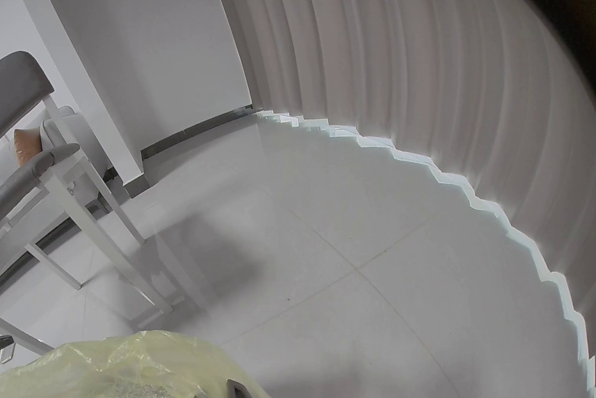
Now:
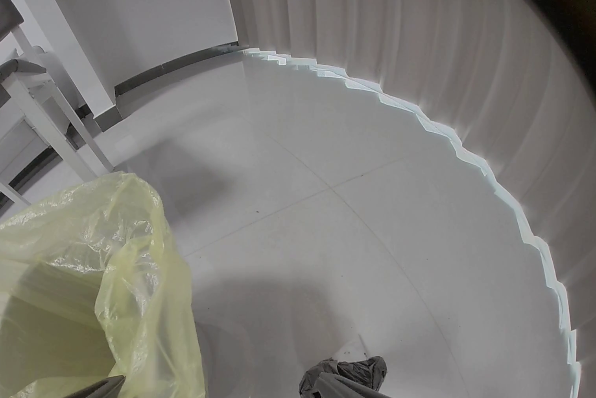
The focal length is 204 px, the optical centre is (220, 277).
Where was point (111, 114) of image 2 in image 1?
[140, 182]
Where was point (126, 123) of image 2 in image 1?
[154, 190]
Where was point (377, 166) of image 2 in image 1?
[398, 238]
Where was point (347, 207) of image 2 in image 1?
[374, 289]
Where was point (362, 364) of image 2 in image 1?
out of view
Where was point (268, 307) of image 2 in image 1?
[302, 397]
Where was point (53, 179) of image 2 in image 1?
[84, 241]
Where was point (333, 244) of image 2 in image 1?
[361, 331]
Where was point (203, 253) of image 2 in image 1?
[238, 342]
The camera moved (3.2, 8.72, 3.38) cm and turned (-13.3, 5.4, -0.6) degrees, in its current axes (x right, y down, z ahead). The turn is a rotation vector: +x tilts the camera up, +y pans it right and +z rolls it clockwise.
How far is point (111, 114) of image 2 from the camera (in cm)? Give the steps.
Match in image 1: (140, 182)
Lens distortion: too large to triangulate
Estimated depth ≈ 83.4 cm
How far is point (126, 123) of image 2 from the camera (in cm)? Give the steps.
Match in image 1: (154, 190)
Lens distortion: too large to triangulate
Estimated depth ≈ 85.1 cm
